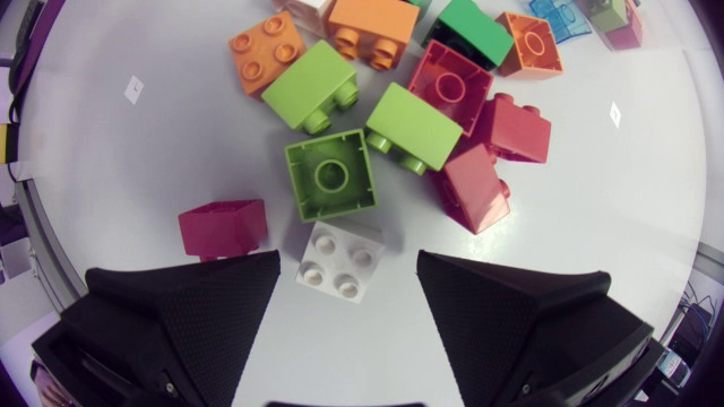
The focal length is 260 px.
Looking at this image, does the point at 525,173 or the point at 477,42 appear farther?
the point at 525,173

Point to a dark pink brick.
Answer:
(221, 226)

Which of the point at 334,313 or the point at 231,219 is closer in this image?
the point at 231,219

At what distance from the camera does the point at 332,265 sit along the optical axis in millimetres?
108

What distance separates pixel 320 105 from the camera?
0.089 metres

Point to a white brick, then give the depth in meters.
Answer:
(338,260), 0.108 meters

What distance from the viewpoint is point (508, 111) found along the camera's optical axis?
3.33 inches

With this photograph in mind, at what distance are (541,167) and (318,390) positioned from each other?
20.6 cm

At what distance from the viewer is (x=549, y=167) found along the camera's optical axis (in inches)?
4.62

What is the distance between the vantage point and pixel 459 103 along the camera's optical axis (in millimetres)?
105

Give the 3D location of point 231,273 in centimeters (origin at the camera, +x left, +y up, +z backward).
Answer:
(3.6, -2.4, -6.8)

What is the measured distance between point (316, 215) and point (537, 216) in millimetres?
125

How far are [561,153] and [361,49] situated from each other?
0.424 ft

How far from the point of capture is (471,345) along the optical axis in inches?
2.58

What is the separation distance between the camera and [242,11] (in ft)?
0.359

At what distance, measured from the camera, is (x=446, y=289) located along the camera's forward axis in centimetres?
8.6

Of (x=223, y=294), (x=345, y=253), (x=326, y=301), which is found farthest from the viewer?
(x=326, y=301)

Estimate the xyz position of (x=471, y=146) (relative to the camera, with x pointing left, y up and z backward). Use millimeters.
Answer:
(-45, 17, -90)

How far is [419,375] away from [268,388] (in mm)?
111
